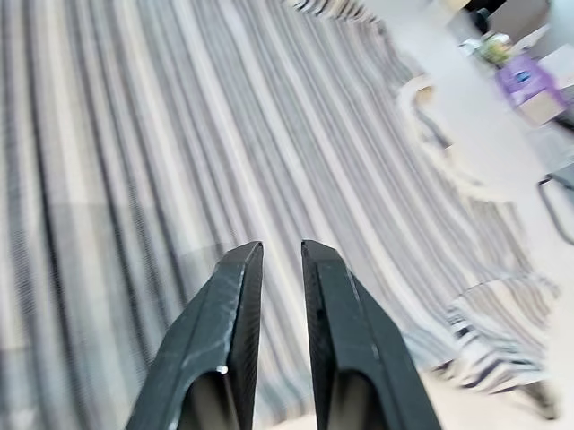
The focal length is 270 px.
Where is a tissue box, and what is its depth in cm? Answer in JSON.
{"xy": [526, 84], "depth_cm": 54.0}
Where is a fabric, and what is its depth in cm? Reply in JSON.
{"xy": [178, 132], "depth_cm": 15.8}
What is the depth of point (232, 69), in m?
0.201
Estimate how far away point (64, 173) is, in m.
0.122
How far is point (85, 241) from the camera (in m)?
0.115
